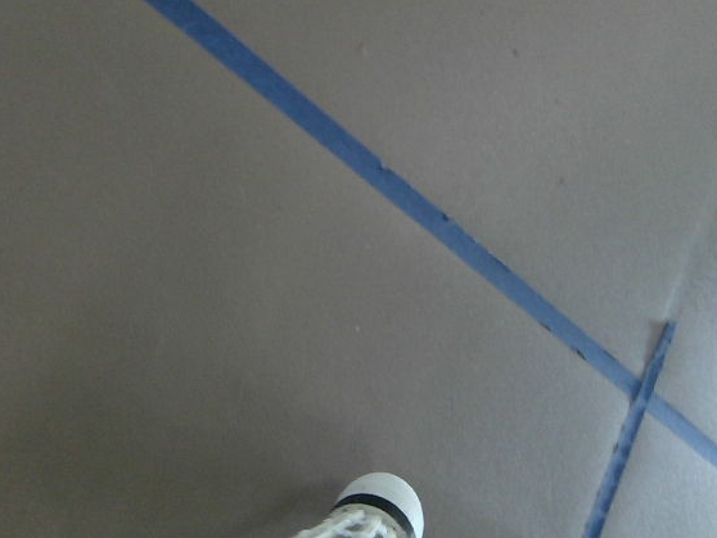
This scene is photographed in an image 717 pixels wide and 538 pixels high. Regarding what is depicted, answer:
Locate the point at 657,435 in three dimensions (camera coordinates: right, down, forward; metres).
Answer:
(0.143, 0.080, 0.290)

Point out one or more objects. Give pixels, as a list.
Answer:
- cork (380, 503)

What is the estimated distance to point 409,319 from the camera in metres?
0.22

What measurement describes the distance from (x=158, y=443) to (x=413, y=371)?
0.300 ft

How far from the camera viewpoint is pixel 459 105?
23.8 cm

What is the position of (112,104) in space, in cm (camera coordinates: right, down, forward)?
(-6.9, -4.6, 16.9)

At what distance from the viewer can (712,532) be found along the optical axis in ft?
1.01

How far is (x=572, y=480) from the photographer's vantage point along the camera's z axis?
25.9 cm

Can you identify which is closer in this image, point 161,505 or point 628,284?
point 161,505

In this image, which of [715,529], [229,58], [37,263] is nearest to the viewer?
[37,263]

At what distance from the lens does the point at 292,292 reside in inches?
7.74

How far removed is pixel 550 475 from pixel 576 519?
1.01 inches

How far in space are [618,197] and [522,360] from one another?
0.10 metres

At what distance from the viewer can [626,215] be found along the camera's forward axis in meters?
0.29

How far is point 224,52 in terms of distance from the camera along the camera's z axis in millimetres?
188

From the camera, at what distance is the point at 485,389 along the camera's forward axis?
23.6 cm

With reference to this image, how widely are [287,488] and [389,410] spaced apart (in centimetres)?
4.5
